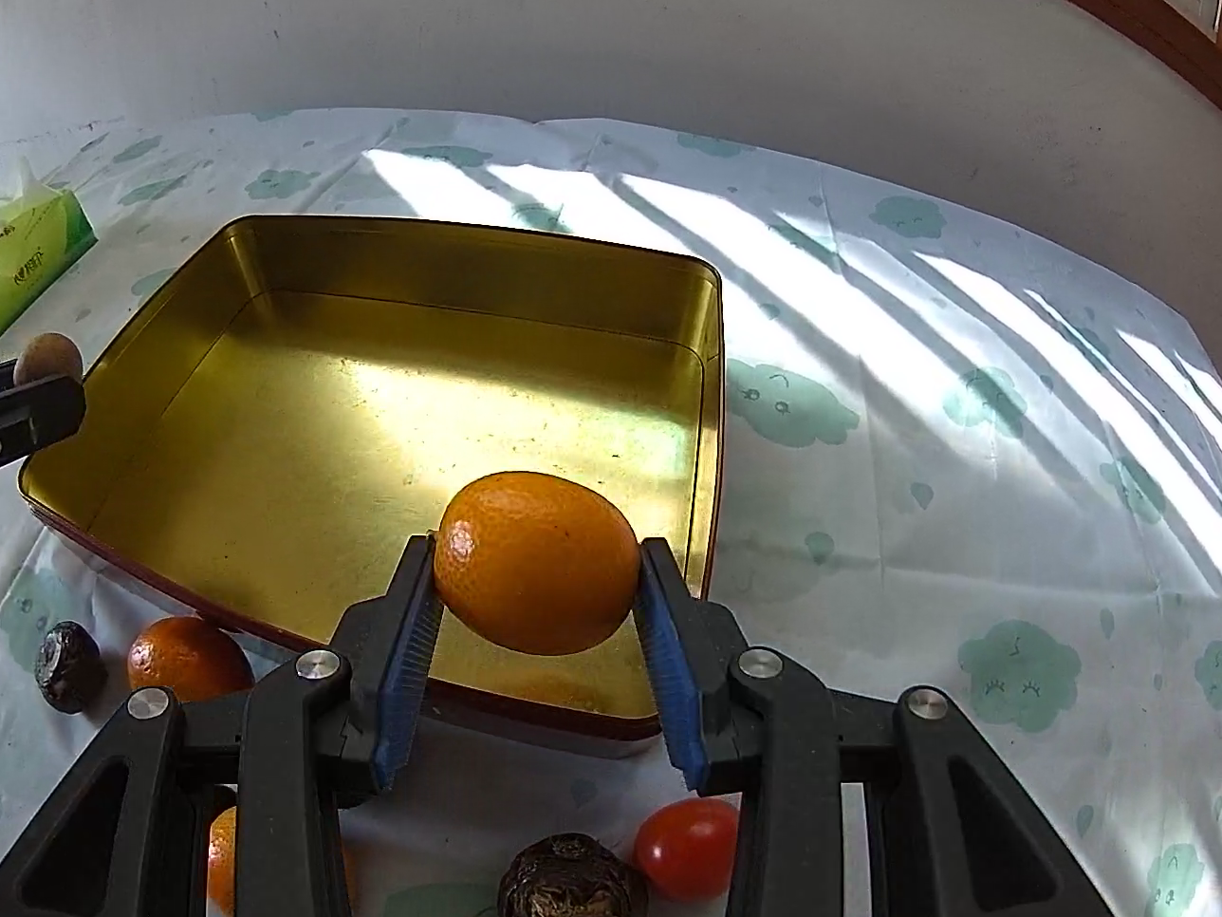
Distance from camera: which is greater, the red tomato located at (687, 847) or the brown fruit located at (48, 356)?
(A) the brown fruit
(B) the red tomato
=> (A)
the orange located at (540, 562), width
(A) 3.8 cm
(B) 5.5 cm
(C) 1.8 cm
(D) 2.6 cm
=> (A)
Depth to the dark wrinkled fruit located at (67, 666), please.
(A) 13.3 cm
(B) 21.5 cm
=> (A)
